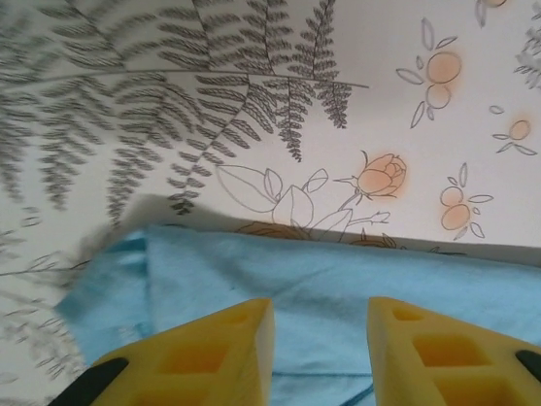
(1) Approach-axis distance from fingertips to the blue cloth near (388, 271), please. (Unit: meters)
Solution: 0.048 m
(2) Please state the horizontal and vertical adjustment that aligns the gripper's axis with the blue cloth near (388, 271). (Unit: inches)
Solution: right: 1.1 in; down: 1.1 in
